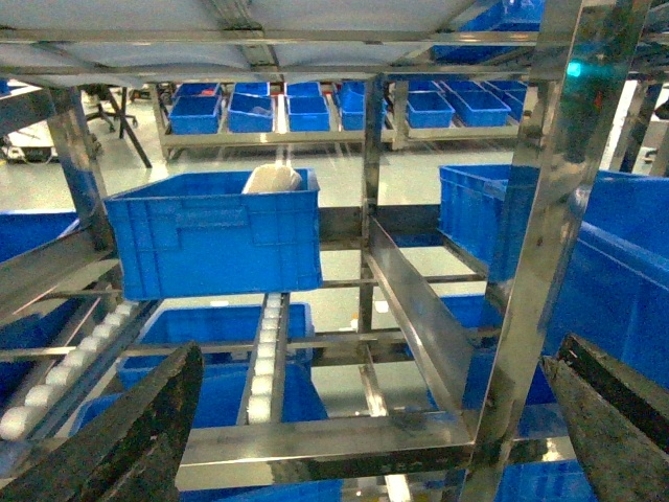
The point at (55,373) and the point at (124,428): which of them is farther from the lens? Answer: The point at (55,373), it's more distant.
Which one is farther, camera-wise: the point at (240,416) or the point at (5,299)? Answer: The point at (5,299) lies farther out.
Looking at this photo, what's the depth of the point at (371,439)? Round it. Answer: Around 39 cm.
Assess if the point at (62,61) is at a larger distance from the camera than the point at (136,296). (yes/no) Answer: No
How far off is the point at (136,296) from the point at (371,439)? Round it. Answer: I get 45 cm.
